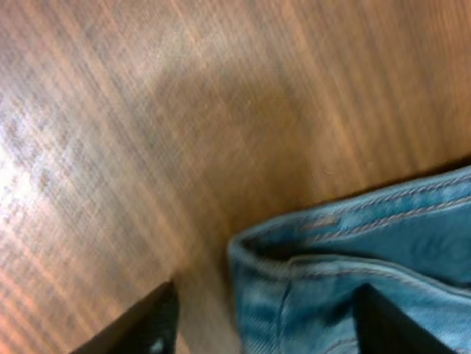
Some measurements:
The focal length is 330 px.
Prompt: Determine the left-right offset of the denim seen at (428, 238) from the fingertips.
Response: Roughly 0.054m right.

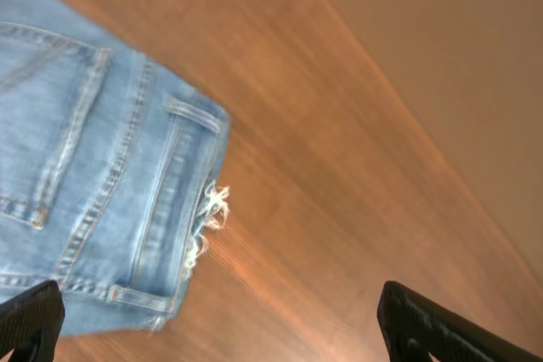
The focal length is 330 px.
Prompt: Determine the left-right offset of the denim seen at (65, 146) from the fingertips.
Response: Roughly 0.119m left.

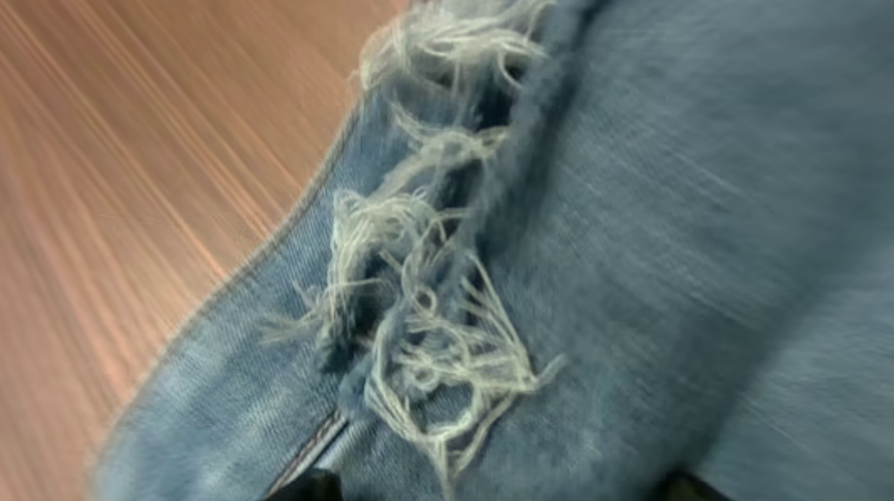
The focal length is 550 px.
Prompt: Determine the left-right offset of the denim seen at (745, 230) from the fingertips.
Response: Roughly 0.057m right.

